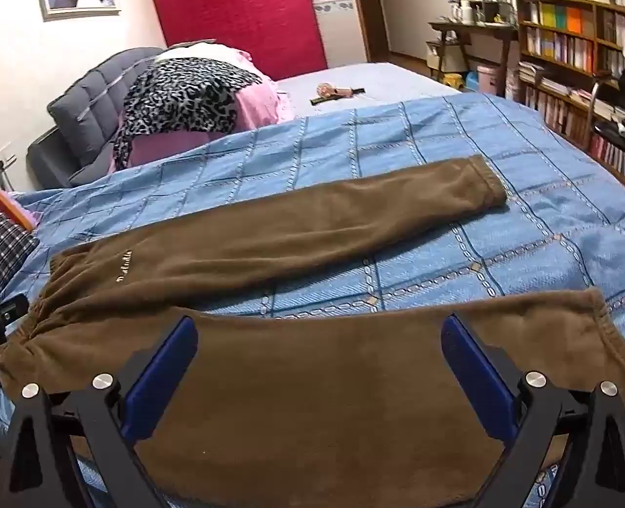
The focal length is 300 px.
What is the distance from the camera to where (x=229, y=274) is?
39.3cm

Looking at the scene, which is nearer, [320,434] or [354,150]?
[320,434]

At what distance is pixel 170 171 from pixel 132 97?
3.451 feet

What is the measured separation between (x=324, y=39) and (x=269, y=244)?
144.49 inches

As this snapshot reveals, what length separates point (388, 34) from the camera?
190.76 inches

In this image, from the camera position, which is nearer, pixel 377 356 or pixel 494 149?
pixel 377 356

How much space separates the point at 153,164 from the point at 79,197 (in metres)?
0.31

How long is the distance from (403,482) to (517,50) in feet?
9.60

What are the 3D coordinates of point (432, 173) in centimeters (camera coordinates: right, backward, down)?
(20.8, -47.8, -13.7)

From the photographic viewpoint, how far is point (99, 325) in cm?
36.2

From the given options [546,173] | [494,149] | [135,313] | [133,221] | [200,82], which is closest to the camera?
[135,313]

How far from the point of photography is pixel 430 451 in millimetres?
189

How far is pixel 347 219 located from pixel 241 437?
1.073ft

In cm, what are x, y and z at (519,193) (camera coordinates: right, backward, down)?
(34.6, -40.6, -9.5)

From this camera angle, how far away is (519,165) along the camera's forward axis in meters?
0.46

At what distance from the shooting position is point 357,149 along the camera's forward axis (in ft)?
2.04

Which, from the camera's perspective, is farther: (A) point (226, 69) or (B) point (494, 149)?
(A) point (226, 69)

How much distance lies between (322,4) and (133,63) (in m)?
2.53

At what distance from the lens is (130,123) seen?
3.916 feet

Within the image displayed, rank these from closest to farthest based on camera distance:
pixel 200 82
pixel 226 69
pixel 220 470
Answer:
pixel 220 470
pixel 200 82
pixel 226 69

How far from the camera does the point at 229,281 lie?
0.39m

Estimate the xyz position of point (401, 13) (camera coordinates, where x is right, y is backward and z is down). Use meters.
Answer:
(1.523, -3.729, -4.079)

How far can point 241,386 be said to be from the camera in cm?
27.3
